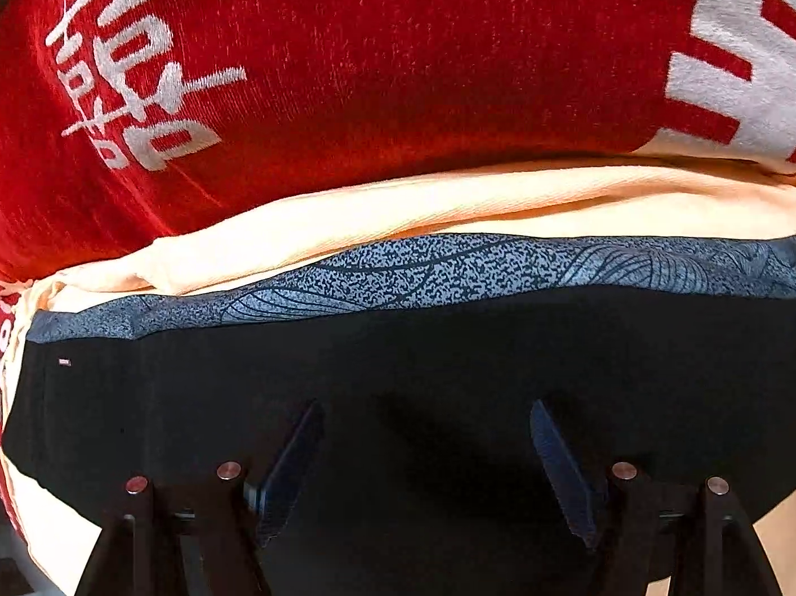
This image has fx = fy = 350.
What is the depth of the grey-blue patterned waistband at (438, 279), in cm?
17.0
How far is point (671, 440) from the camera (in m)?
0.124
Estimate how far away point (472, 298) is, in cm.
15.7
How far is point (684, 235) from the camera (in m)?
0.149
